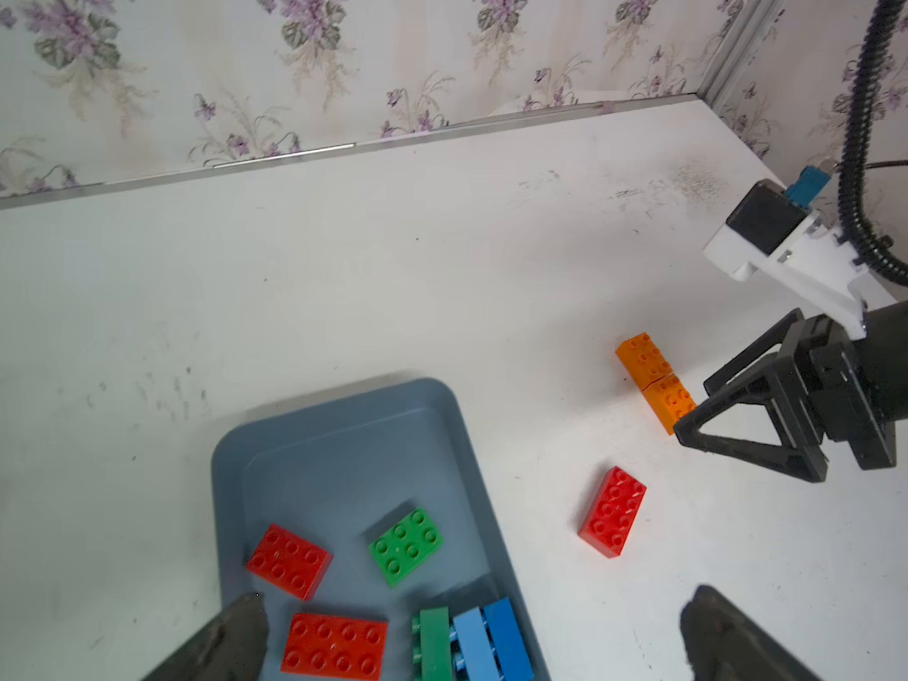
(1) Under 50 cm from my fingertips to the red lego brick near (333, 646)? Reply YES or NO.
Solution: YES.
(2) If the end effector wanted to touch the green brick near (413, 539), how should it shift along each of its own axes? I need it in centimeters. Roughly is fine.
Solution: 5 cm to the left / 16 cm down / 16 cm forward.
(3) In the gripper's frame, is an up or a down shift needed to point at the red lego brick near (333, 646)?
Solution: Down.
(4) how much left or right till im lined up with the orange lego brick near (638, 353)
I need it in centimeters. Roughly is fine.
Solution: 16 cm to the right.
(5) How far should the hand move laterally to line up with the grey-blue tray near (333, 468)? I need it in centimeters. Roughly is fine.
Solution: 12 cm to the left.
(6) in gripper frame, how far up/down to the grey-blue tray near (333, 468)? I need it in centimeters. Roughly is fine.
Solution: 14 cm down.
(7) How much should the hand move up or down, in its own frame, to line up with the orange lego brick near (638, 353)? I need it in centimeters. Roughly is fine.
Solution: 9 cm down.
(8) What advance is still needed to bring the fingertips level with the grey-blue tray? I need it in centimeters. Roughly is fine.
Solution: 22 cm.
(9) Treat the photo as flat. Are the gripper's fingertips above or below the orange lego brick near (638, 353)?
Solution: Below.
